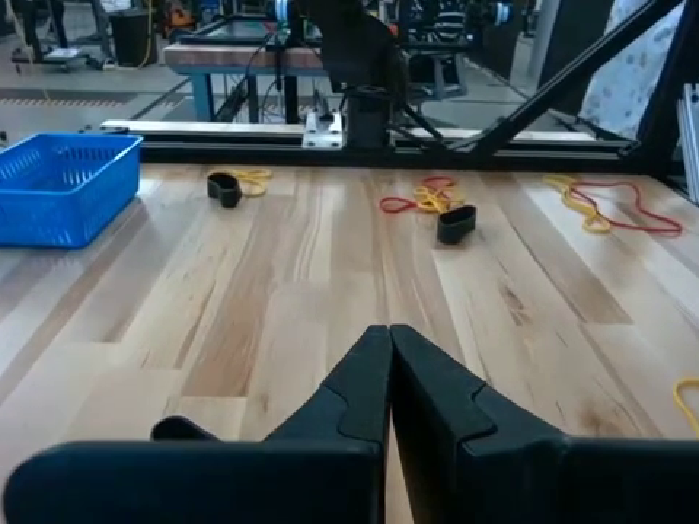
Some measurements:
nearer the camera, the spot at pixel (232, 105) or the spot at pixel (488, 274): spot at pixel (488, 274)
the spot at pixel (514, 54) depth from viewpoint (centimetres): 500.0
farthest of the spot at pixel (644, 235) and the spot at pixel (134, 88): spot at pixel (134, 88)
